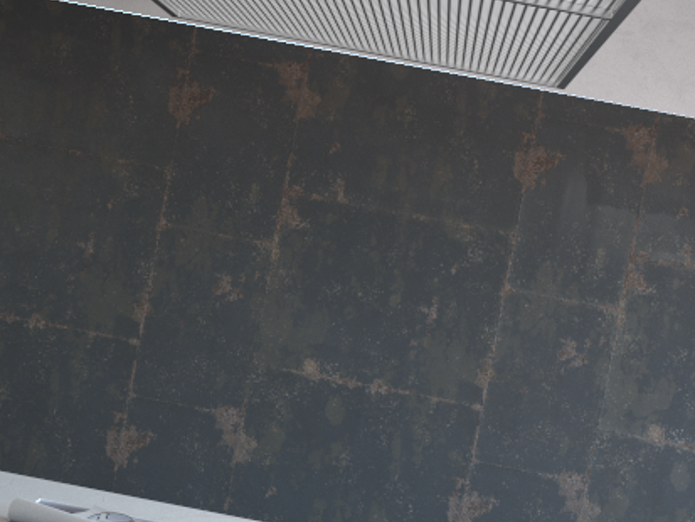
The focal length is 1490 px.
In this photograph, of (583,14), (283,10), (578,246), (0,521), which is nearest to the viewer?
(583,14)

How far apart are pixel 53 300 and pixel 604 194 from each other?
2.89 m

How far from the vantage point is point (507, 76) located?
16.7 ft

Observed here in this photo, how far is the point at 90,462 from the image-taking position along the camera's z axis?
776cm

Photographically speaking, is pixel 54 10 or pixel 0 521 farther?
pixel 54 10

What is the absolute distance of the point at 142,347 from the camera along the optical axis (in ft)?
25.4

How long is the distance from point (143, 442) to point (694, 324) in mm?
2890

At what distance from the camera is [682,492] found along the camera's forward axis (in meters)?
7.57

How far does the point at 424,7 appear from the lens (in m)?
3.96

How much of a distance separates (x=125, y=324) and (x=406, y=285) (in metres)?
1.46

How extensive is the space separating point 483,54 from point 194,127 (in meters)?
3.20

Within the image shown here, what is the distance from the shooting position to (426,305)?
7.63 m

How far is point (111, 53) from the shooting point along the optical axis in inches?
303

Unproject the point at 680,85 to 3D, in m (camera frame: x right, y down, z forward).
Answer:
(1.69, -0.89, 7.53)

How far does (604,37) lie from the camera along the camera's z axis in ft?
12.3

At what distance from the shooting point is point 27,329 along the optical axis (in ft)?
25.5

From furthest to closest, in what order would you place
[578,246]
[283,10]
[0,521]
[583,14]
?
[578,246] > [283,10] > [0,521] > [583,14]

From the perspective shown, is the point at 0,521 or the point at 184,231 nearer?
the point at 0,521

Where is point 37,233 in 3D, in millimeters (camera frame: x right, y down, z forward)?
(-1594, -142, 7751)

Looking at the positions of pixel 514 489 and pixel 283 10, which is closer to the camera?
pixel 283 10

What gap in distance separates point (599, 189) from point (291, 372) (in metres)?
1.83

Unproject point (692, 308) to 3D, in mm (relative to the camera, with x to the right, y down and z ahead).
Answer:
(1757, 244, 7544)

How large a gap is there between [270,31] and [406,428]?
3063mm
